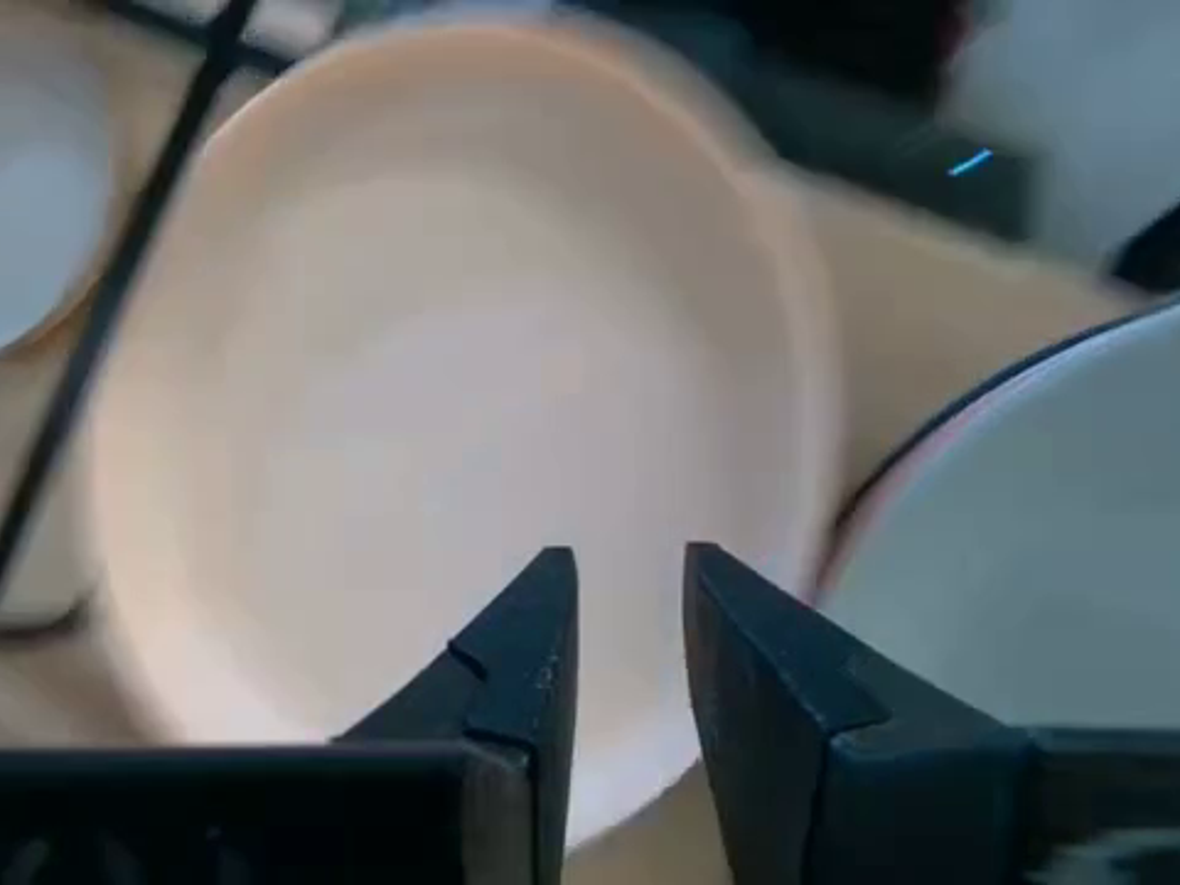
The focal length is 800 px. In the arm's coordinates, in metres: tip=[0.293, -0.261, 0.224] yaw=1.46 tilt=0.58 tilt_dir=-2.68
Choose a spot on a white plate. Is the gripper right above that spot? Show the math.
White plate: pixel (473, 360)
Going straight down, the gripper lands at: (719, 563)
Error right in the image ~ -0.061 m
Error up in the image ~ 0.052 m
Image right, in the arm's axes = (cos(yaw), sin(yaw)) = (cos(1.46), sin(1.46)) = (0.111, 0.994)
Image up, in the arm's axes = (-sin(yaw), cos(yaw)) = (-0.994, 0.111)
Move = error right * image right + error up * image up = -0.061 * (0.111, 0.994) + 0.052 * (-0.994, 0.111) = (-0.058, -0.055) m
Goal = tip + move = (0.293, -0.261) + (-0.058, -0.055) = (0.235, -0.316) m
Distance to move = sqrt((-0.058)**2 + (-0.055)**2) = 0.080 m
Lined up (within 0.02 m)? 0.080 >= 0.02, so no
